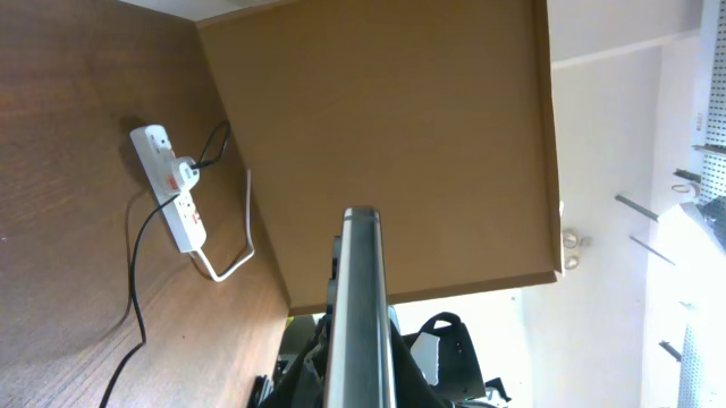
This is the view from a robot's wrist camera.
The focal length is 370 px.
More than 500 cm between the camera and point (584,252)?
no
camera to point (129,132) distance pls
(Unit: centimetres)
around 53.4 cm
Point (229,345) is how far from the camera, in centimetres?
around 68.7 cm
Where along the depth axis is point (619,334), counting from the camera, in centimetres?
around 309.2 cm
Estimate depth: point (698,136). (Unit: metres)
around 1.960 m
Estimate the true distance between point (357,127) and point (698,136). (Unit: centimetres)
around 209.6 cm
